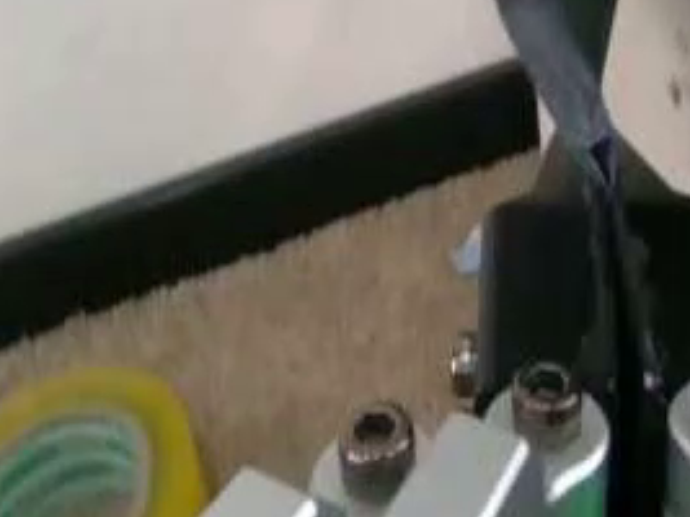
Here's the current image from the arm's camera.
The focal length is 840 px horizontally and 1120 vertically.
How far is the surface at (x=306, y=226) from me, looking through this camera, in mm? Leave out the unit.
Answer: 505
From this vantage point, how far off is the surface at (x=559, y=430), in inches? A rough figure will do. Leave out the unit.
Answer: 4
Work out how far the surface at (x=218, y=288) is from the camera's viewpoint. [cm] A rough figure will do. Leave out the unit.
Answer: 49
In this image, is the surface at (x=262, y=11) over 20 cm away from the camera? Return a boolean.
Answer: True
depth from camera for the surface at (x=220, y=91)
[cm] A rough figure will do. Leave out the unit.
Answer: 46
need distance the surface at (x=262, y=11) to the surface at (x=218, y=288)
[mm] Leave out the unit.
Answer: 121
